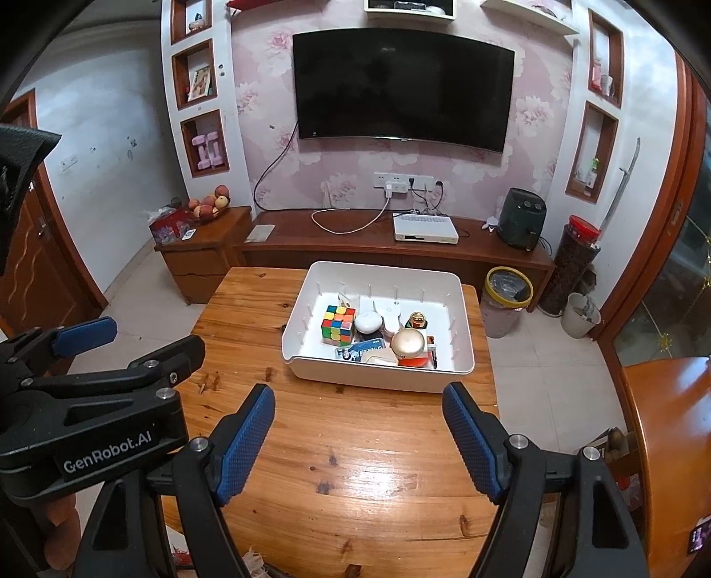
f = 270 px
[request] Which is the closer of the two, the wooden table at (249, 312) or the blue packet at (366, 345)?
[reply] the blue packet
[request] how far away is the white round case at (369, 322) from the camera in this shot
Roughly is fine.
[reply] 51 centimeters
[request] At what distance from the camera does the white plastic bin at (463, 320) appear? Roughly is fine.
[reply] 48 centimeters
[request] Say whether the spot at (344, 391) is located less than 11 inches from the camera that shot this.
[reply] nope
